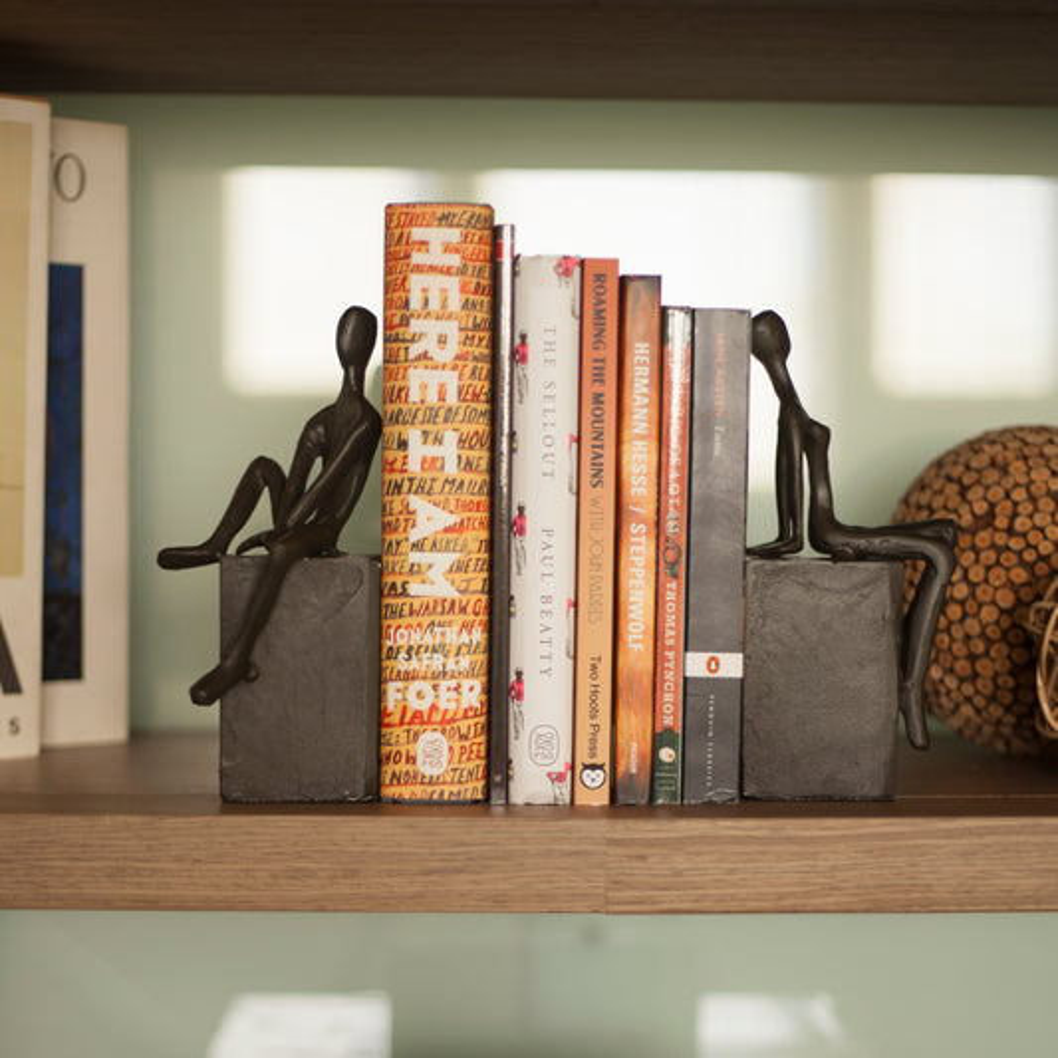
1. Teleop here, how wide is the black metal figurine at <840, 534> so I can set the jaws?
8.0 centimetres
2. Between the gray concrete block at <304, 685> and the black metal figurine at <840, 534>, who has larger size in reality?
the black metal figurine
3. real length of the white book at <90, 439>?
28.4 centimetres
